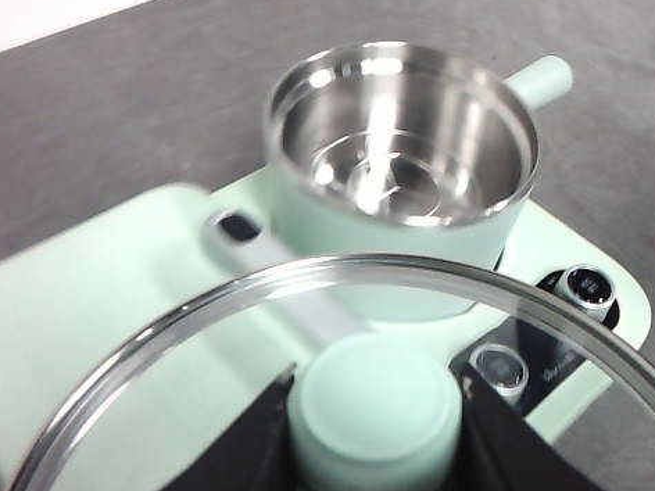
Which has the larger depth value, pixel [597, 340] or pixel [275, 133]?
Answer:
pixel [275, 133]
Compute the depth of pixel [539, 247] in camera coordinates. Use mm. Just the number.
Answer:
407
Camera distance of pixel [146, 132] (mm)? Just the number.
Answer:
545
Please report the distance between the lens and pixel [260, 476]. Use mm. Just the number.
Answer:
85
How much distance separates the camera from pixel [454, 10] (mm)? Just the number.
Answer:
700
